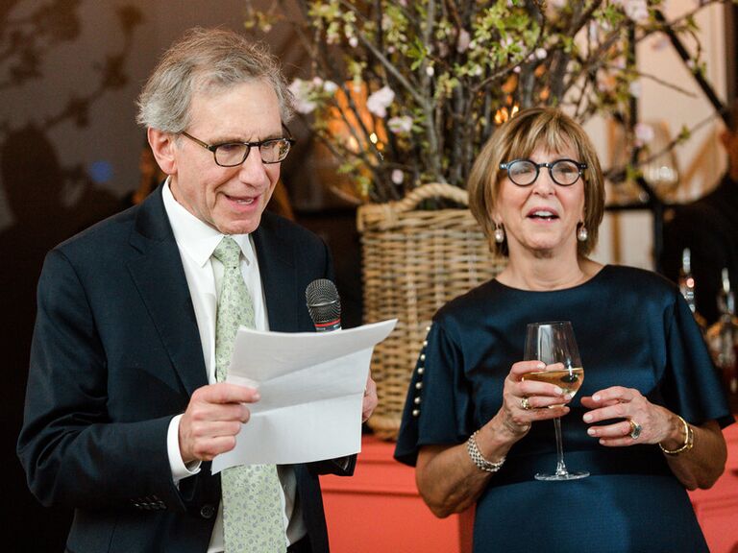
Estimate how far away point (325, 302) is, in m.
1.553
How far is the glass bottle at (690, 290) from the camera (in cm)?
323.0
